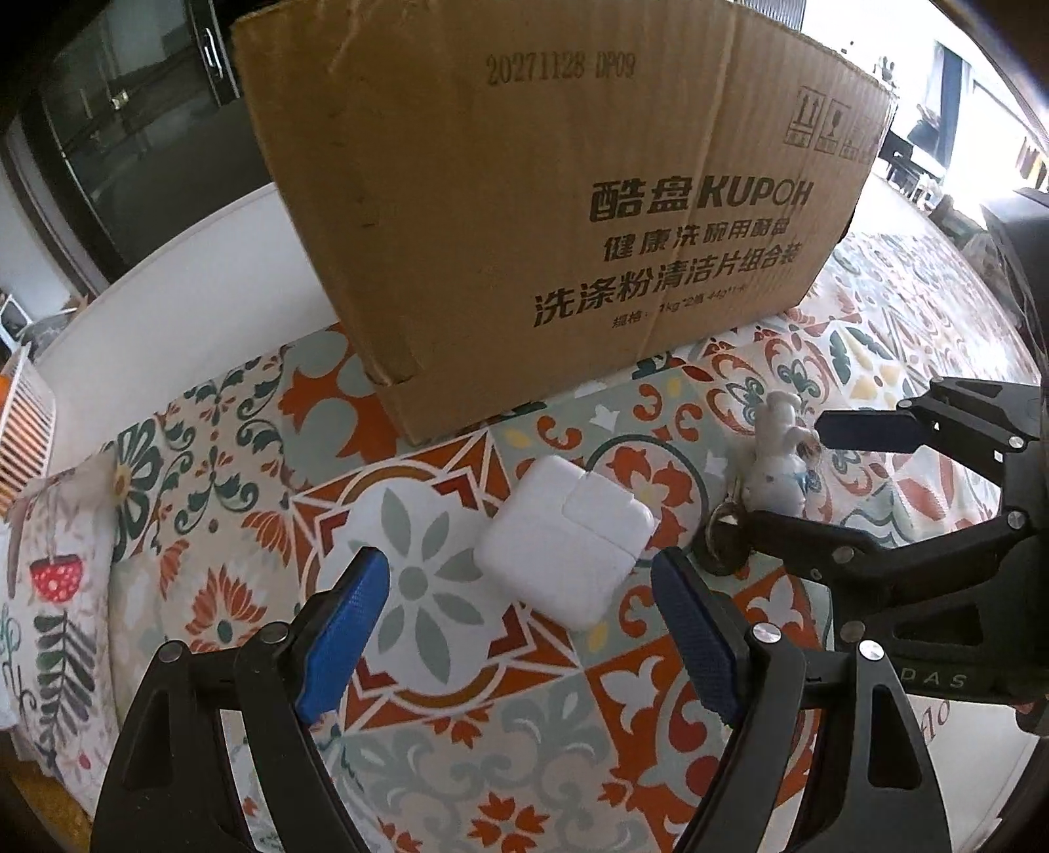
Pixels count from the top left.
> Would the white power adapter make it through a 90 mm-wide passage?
yes
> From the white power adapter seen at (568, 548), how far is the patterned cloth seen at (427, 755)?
91 mm
